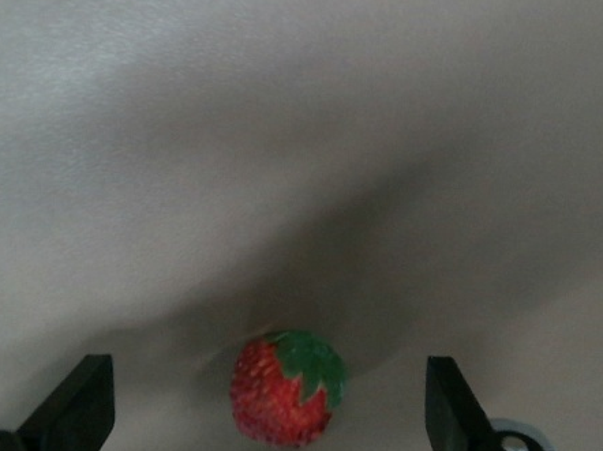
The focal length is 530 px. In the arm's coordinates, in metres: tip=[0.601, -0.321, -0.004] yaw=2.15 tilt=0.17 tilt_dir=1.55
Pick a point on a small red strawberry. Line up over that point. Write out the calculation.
Small red strawberry: pixel (289, 376)
Going straight down, the gripper lands at: (271, 367)
Gap right in the picture ≈ 0.004 m
Gap up in the picture ≈ 0.006 m
Picture right, in the arm's axes = (cos(yaw), sin(yaw)) = (cos(2.15), sin(2.15)) = (-0.547, 0.837)
Picture up, in the arm's axes = (-sin(yaw), cos(yaw)) = (-0.837, -0.547)
Move = gap right × picture right + gap up × picture up = 0.004 × (-0.547, 0.837) + 0.006 × (-0.837, -0.547) = (-0.007, 0.000) m
Target = tip + move = (0.601, -0.321) + (-0.007, 0.000) = (0.594, -0.321) m
Length of the move = √((-0.007)² + 0.000²) = 0.007 m
Lined up already (within 0.02 m)? 0.007 < 0.02, so yes
